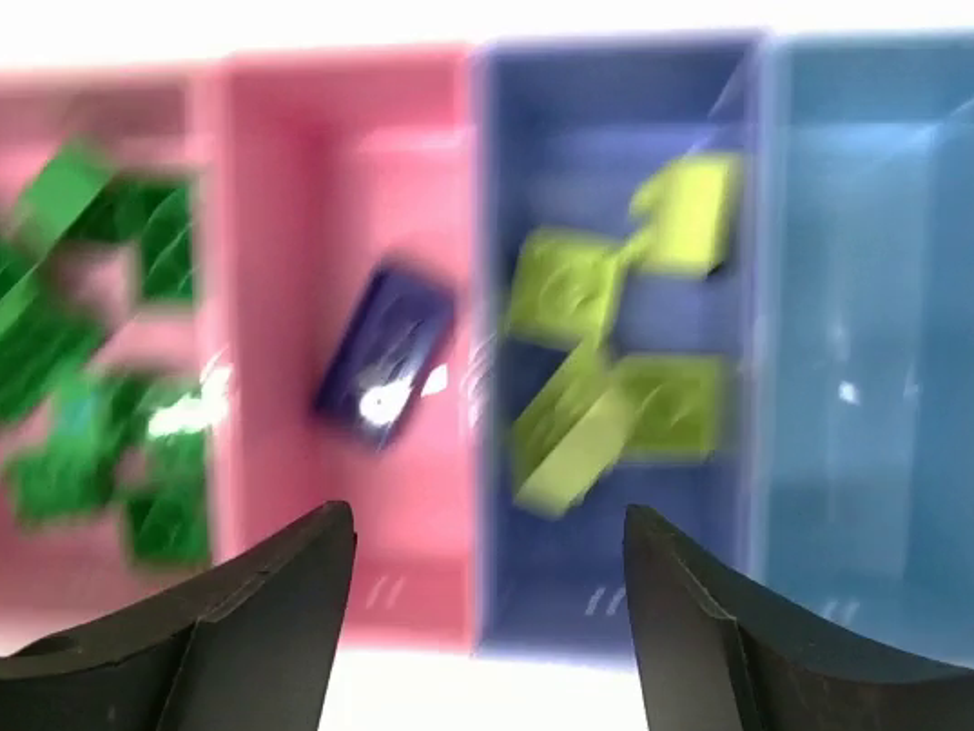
(1) For the small yellow-green plastic brick at (572, 434), is its width over 0.67 inches? Return a boolean.
Solution: true
(2) How long is the small yellow-green plastic brick at (572, 434) in actual size? (Unit: inches)
Solution: 2.0
(3) Work out which of the dark green lego at (31, 340) and the small yellow-green plastic brick at (572, 434) is closer to the camera.
Solution: small yellow-green plastic brick
(4) How far is the dark green lego at (31, 340) from the small yellow-green plastic brick at (572, 434)? (Unit: inches)
Solution: 7.8
(5) Tell me the distance from the camera to the narrower pink bin at (329, 162). (Unit: inches)
Solution: 10.0
